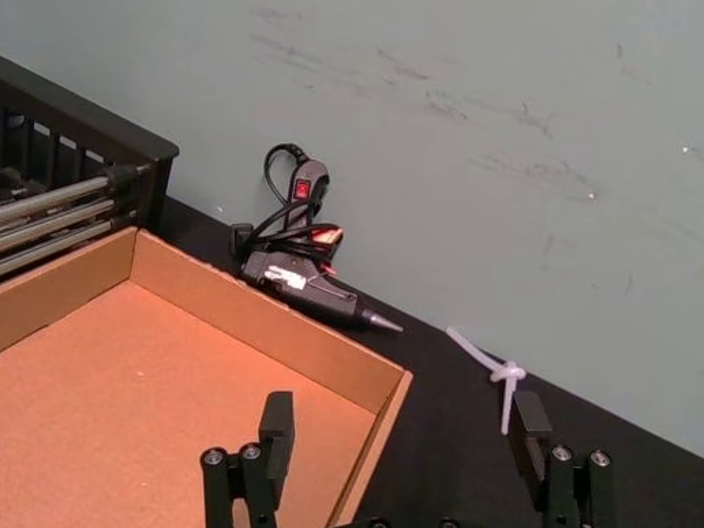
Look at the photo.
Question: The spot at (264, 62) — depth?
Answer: 0.403 meters

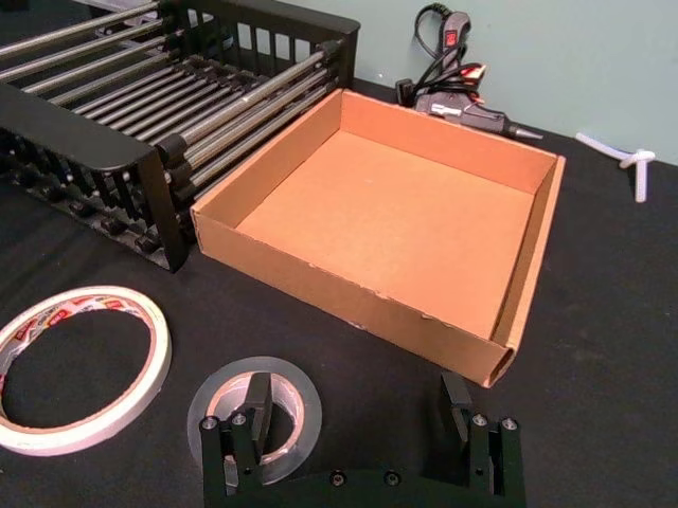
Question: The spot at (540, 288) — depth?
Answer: 0.281 meters

